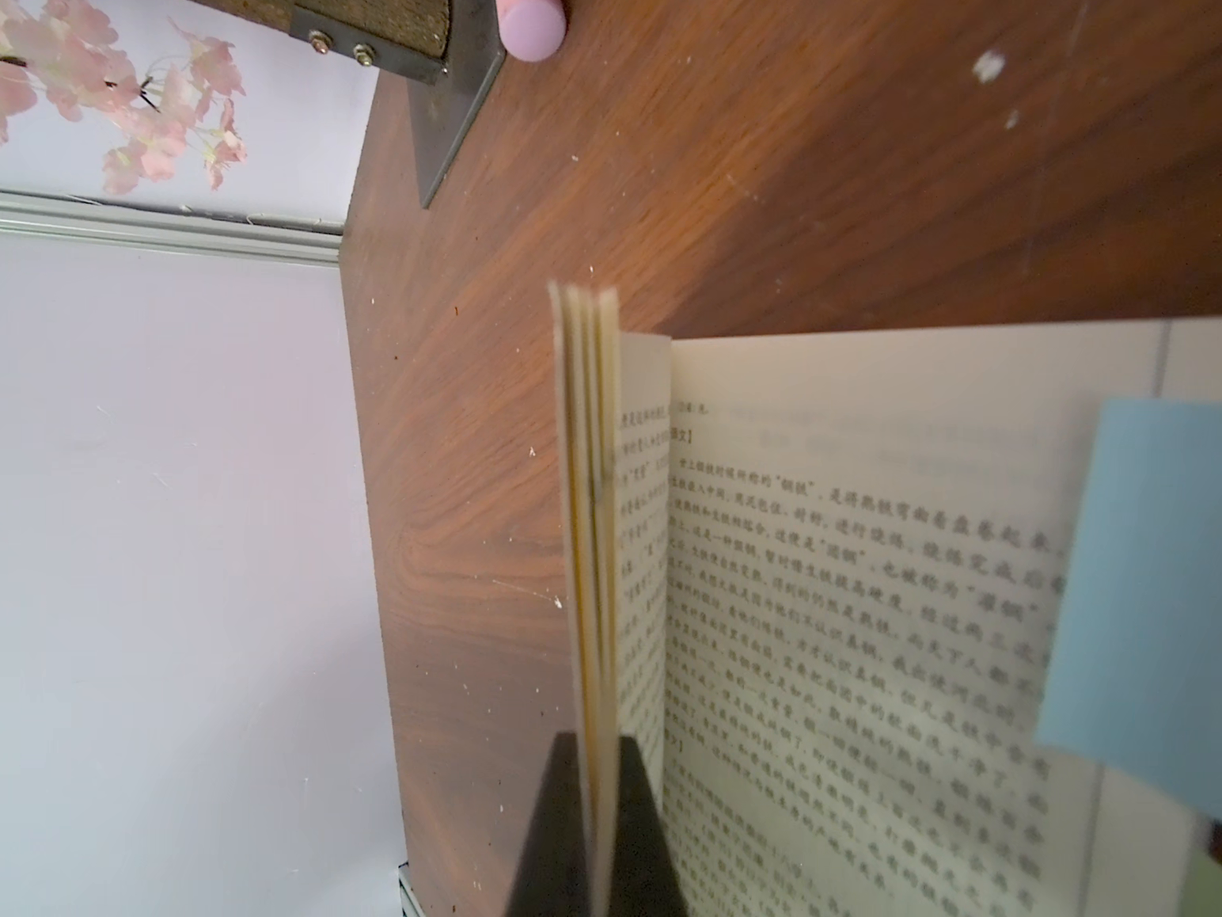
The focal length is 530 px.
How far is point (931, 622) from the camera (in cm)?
10.7
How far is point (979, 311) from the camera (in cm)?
9.9
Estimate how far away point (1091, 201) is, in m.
0.09
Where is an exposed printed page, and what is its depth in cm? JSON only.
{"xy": [877, 464], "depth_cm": 11.4}
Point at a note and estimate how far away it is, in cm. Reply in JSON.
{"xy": [1182, 658], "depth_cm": 7.9}
